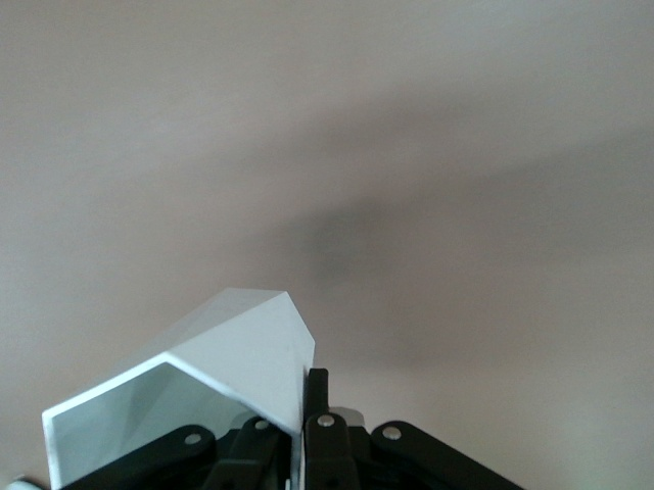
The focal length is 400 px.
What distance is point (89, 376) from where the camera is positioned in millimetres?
625

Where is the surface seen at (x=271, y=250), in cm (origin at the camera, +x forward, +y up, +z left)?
(39.5, -0.4, 5.8)

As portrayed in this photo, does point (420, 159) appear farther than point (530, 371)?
No

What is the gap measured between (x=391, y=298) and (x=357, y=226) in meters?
0.08

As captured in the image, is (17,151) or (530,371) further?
(17,151)

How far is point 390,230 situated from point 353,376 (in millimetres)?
186

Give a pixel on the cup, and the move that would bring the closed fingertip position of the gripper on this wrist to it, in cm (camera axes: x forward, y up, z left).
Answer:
(220, 372), offset (-4.2, 2.1, 2.3)

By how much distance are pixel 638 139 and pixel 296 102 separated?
243mm

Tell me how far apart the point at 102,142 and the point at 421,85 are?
1.045 feet

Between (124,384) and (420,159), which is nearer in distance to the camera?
(124,384)

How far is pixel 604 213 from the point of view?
0.29 meters

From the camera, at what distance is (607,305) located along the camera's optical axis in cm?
31.7

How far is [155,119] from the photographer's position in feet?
1.21

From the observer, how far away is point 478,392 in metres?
0.40

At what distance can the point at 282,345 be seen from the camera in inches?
6.35

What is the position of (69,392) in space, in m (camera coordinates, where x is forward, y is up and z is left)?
(0.671, -0.250, 0.445)

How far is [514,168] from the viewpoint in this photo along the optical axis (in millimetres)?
292

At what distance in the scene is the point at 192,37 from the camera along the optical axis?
1.053 feet
